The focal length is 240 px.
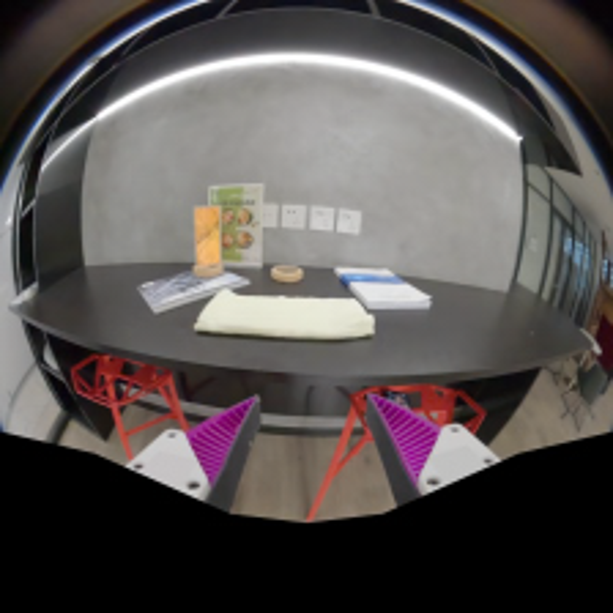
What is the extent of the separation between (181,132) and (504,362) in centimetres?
131.5

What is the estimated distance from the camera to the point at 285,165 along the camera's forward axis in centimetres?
76.5

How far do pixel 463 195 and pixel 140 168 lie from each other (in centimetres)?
141.6

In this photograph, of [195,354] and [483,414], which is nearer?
[195,354]

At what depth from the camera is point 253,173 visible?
2.549 feet

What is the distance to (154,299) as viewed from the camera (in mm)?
545

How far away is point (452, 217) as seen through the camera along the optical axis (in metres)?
0.814

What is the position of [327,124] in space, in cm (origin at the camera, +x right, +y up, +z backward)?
(7.4, 66.8, -69.2)

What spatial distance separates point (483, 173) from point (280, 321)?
42.19 inches

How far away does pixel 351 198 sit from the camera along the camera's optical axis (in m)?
0.811

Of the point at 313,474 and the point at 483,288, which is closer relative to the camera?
the point at 483,288

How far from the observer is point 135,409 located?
1.355 m

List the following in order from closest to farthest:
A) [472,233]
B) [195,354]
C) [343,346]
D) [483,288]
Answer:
[195,354] → [343,346] → [472,233] → [483,288]

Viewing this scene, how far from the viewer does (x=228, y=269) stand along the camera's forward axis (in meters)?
0.847

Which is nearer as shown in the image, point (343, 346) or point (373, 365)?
point (373, 365)

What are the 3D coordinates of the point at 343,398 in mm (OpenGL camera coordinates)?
(212, -537, -1312)

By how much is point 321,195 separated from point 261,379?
0.692 m

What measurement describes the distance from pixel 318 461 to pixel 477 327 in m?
1.162

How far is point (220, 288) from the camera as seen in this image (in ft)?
2.109

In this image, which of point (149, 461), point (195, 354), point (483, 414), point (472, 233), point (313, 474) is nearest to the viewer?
point (149, 461)

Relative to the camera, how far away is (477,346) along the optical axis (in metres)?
0.455

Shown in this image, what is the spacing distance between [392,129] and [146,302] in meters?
1.022

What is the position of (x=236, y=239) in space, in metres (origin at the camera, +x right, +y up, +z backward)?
(-0.257, 0.243, -0.829)
